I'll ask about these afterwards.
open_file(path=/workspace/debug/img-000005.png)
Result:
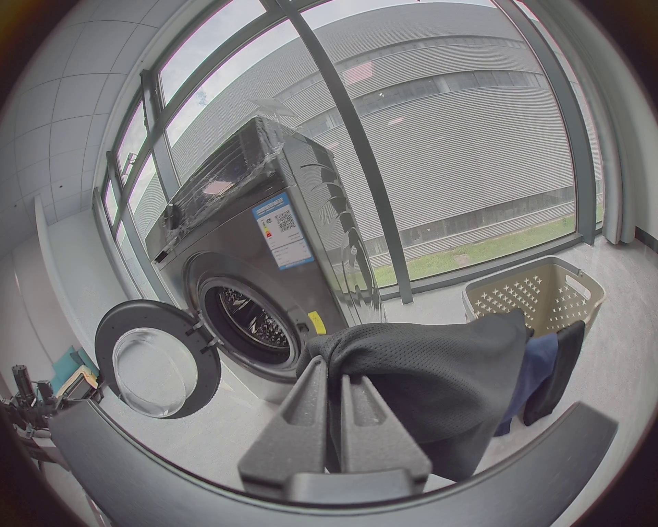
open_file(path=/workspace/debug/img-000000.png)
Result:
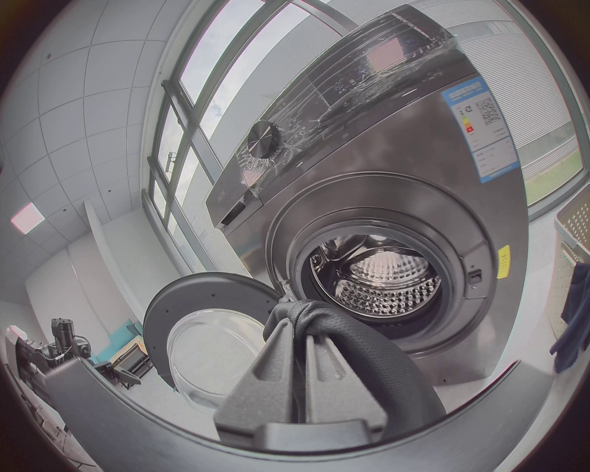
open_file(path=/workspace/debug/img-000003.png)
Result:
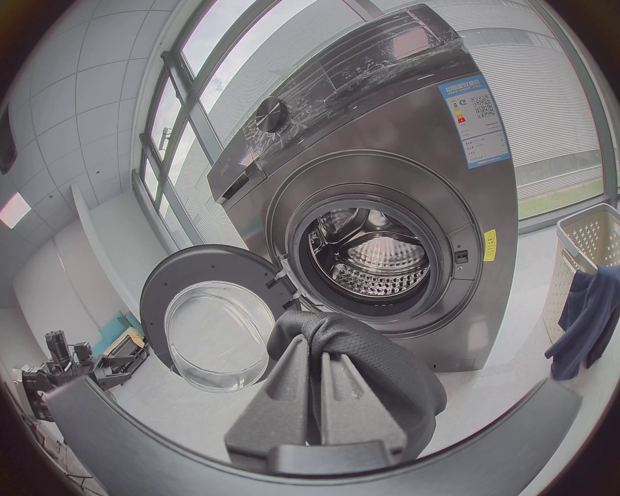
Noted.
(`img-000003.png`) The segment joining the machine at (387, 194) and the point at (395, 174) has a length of 3.2cm.
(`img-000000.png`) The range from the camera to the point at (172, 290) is 30.3cm.
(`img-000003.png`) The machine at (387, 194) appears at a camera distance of 23.6cm.
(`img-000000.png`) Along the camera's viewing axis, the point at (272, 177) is 25.4cm out.
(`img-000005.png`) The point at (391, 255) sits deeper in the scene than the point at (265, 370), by 38.9cm.
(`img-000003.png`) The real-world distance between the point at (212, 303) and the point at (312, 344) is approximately 37.5cm.
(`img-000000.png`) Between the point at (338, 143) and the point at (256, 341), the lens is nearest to the point at (338, 143).
